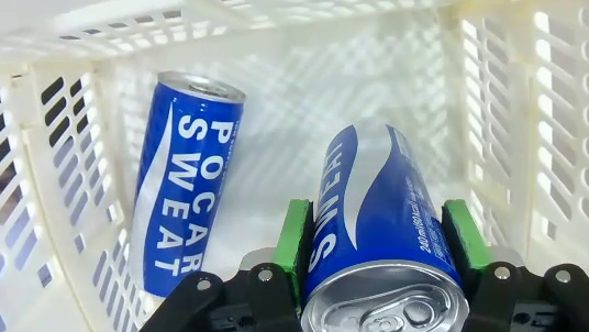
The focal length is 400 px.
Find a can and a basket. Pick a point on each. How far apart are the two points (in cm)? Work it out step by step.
Can: pixel (384, 294), depth ≈ 9.9 cm
Basket: pixel (530, 48), depth ≈ 15.5 cm
Gap in the image plane ≈ 10.0 cm
Depth gap = 15.5 - 9.9 = 5.6 cm
Total distance = √(gap in the image plane² + depth gap²) = √(10.0² + 5.6²) = 11.5 cm
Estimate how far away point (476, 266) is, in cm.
10.1
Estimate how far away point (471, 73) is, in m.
0.227
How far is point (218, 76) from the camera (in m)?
0.235
